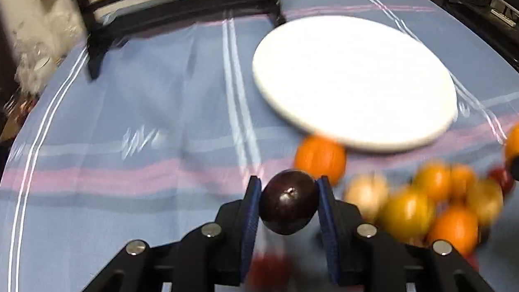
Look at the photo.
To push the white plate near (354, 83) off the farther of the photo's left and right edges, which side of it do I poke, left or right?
right

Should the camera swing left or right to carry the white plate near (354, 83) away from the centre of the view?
left

